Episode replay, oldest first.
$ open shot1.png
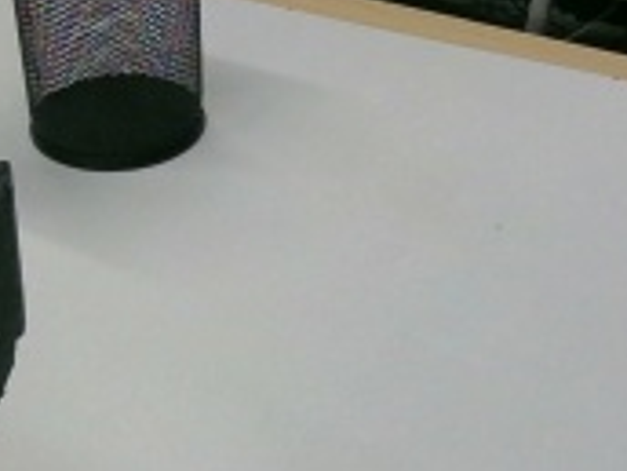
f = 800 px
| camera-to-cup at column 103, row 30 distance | 12 inches |
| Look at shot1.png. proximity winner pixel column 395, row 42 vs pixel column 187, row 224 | pixel column 187, row 224 |
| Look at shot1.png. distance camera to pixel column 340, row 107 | 16 inches |
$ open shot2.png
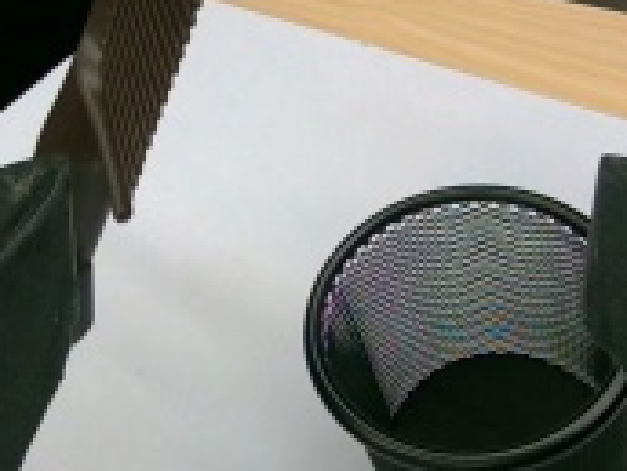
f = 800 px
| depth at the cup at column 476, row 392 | 12 inches |
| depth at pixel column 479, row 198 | 10 inches |
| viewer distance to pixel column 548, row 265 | 10 inches |
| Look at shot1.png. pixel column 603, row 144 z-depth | 15 inches |
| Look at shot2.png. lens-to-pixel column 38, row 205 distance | 3 inches |
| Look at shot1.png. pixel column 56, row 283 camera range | 11 inches |
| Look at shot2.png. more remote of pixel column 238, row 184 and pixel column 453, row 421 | pixel column 238, row 184 |
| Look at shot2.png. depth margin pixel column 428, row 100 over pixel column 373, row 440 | 9 inches |
